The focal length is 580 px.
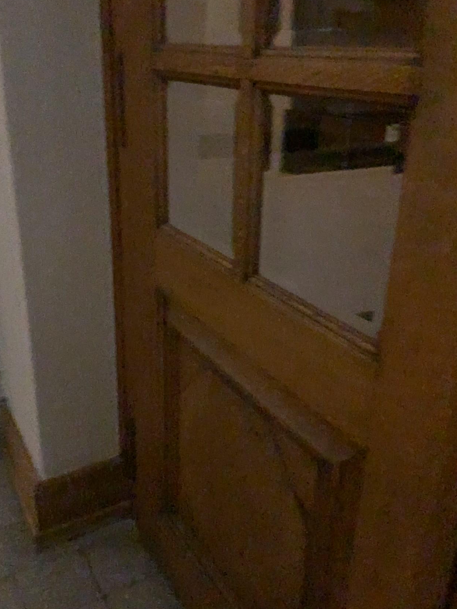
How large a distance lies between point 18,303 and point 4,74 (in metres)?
0.64

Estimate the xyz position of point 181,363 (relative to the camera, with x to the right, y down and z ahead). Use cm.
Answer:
(-11, 14, 138)

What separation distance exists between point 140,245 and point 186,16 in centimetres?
62

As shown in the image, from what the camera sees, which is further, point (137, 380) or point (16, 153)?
point (137, 380)

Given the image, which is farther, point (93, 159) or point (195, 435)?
point (93, 159)

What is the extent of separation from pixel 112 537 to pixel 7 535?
33cm

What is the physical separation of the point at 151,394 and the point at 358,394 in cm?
86

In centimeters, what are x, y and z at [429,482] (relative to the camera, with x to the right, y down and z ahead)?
(26, 23, 75)

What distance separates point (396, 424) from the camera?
2.55 feet

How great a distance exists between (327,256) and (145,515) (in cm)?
149

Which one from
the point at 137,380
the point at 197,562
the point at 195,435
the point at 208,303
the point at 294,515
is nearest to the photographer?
the point at 294,515

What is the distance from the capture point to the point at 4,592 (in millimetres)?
1675

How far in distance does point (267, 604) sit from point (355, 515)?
18.2 inches

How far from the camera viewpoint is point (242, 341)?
1.10 meters

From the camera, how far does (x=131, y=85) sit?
4.30ft

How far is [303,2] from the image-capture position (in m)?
2.33

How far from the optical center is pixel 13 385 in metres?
1.95

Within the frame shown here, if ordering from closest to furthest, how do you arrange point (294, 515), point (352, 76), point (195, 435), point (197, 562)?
1. point (352, 76)
2. point (294, 515)
3. point (195, 435)
4. point (197, 562)

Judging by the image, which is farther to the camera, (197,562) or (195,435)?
(197,562)

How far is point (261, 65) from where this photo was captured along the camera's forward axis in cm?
89

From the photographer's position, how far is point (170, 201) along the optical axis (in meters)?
1.71

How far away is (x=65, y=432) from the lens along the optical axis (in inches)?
69.9

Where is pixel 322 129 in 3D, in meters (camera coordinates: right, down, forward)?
(0.41, -0.77, 2.52)
